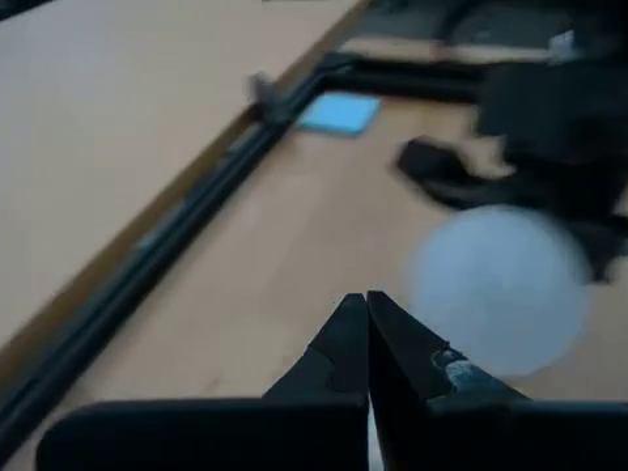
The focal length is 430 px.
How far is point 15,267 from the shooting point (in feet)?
1.17

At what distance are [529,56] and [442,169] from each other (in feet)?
1.45

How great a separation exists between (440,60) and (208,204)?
0.37m

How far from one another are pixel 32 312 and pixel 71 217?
0.357 ft

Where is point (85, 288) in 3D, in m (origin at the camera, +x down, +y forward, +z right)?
(0.043, 0.345, -0.184)

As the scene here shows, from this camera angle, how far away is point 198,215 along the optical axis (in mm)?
369

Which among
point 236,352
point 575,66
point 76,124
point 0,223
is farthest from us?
point 76,124

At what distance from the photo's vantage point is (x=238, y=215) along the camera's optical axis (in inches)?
15.12

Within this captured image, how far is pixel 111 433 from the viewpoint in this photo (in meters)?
0.04

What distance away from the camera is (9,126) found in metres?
0.54

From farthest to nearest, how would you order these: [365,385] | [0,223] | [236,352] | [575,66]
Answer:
[0,223]
[236,352]
[575,66]
[365,385]

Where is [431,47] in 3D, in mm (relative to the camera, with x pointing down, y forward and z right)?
(-270, 605, 169)

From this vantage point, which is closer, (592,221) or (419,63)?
(592,221)

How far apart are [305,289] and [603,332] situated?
0.20 metres

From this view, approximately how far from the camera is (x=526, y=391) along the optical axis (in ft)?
0.81

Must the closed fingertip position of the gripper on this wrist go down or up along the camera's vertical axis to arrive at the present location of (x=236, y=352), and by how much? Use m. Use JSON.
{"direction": "down", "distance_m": 0.059}

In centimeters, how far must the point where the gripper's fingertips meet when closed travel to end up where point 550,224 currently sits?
12.6

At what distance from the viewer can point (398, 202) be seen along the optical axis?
37.9cm

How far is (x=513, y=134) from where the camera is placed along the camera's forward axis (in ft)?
0.55

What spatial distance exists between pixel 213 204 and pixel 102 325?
0.14m

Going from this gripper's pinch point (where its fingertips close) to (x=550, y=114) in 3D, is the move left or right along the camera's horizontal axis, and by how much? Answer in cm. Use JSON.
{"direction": "right", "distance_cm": 7.7}

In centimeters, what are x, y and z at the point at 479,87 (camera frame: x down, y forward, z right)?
(-17.2, 48.3, 19.2)

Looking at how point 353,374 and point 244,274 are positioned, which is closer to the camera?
point 353,374

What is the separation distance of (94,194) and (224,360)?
243mm

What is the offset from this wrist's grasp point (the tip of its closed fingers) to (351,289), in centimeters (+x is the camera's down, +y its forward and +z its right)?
(2.0, 20.5, 1.4)

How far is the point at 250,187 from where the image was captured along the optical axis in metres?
0.41

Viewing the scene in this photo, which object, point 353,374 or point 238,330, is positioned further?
point 238,330
